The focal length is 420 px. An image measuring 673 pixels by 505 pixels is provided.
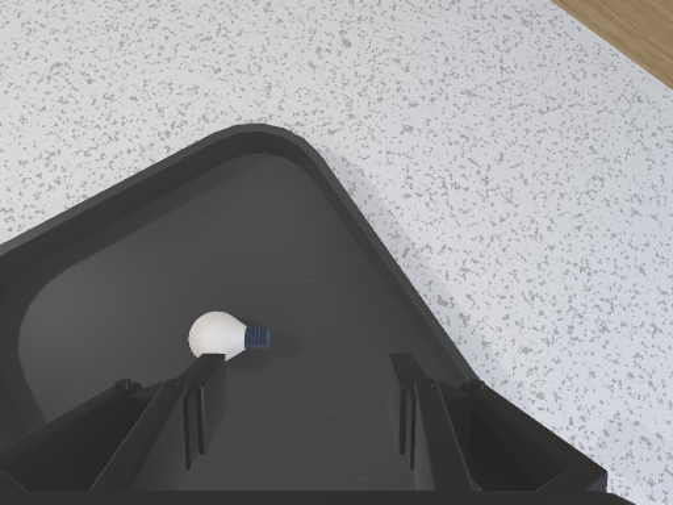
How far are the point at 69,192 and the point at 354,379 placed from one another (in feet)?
0.775

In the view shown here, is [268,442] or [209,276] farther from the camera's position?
[209,276]

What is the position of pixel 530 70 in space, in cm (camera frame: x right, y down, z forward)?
(16.0, -15.0, 34.6)

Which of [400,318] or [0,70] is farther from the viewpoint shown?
[0,70]

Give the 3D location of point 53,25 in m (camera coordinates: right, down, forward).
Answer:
(-0.222, -0.178, 0.329)

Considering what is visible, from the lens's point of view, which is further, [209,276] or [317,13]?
[317,13]

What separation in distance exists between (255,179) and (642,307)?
0.291 m

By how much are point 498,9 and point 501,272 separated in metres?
0.232

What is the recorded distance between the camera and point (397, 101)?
331 mm

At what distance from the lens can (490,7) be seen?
0.361 m

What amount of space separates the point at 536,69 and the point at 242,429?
0.355m

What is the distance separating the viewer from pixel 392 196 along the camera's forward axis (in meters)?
0.309

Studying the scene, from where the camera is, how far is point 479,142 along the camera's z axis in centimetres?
32.6

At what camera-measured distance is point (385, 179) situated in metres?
0.313

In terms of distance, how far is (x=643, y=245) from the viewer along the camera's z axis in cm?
31.2

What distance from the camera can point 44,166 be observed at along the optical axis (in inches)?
11.75

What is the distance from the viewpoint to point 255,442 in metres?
0.258
